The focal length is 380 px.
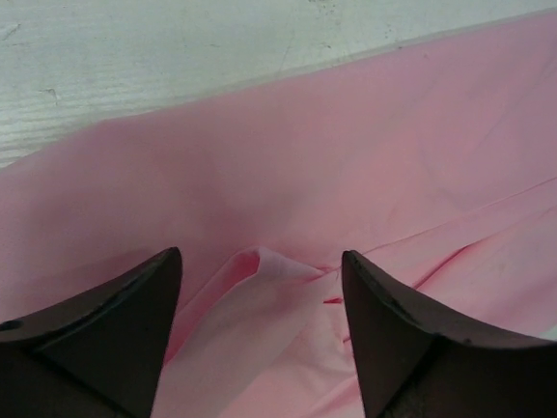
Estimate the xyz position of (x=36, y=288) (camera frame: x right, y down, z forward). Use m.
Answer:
(-0.099, 0.032, 0.152)

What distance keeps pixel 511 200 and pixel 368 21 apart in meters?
0.166

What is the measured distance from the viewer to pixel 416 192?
0.232m

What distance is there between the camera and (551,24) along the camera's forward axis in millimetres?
266

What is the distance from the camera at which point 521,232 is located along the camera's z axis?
11.06 inches

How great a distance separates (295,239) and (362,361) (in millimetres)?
93

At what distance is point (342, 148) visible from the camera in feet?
0.674

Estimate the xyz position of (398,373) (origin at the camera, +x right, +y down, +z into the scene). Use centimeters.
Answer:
(2.6, 3.5, 8.1)

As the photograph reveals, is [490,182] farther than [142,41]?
Yes

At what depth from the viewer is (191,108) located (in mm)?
170

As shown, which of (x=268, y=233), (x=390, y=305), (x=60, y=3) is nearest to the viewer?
(x=390, y=305)

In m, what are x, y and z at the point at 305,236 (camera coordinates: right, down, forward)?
(0.014, 0.014, 0.202)

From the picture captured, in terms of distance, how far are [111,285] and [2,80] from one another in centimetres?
9.7

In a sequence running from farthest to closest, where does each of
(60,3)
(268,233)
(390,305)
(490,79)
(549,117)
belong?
(549,117), (490,79), (268,233), (60,3), (390,305)

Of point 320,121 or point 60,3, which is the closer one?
point 60,3

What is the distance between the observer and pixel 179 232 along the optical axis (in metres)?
0.174

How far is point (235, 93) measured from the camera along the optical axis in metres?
0.177

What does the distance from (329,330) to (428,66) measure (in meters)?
0.165

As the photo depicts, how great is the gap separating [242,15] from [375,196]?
118 millimetres

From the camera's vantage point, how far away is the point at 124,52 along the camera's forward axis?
15.6 centimetres

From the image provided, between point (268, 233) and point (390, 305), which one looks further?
point (268, 233)

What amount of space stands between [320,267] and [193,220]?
75mm

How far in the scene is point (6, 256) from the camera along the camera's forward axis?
147mm
